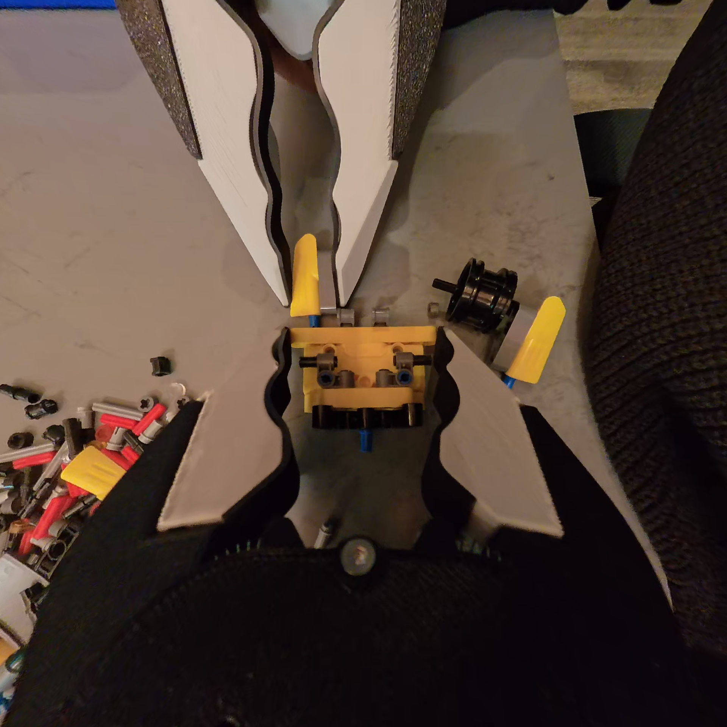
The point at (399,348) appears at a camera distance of 145 millimetres.
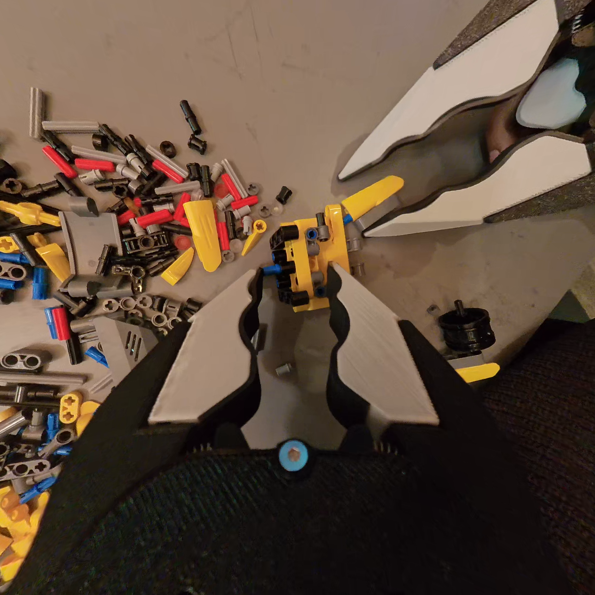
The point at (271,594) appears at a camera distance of 36 millimetres.
